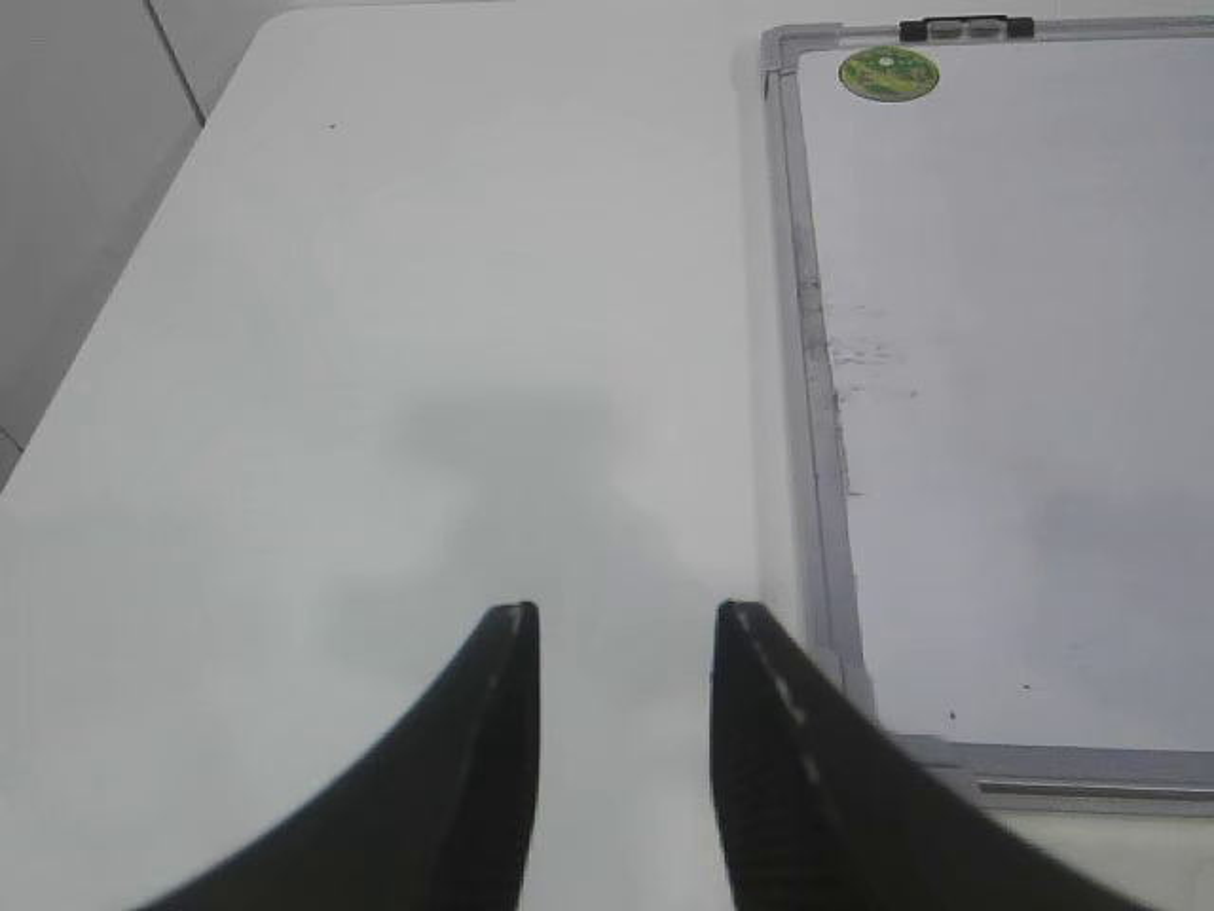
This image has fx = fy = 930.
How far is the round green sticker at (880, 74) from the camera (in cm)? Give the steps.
Real size: about 5.4 cm
Endpoints: (841, 74), (938, 74)
Apparent size = 938 - 841 = 97 px
Distance = focal length * real size / apparent size = 930 * 5.4 / 97 = 51.8 cm
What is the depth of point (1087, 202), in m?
0.460
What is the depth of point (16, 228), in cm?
47.6
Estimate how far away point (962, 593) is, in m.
0.338
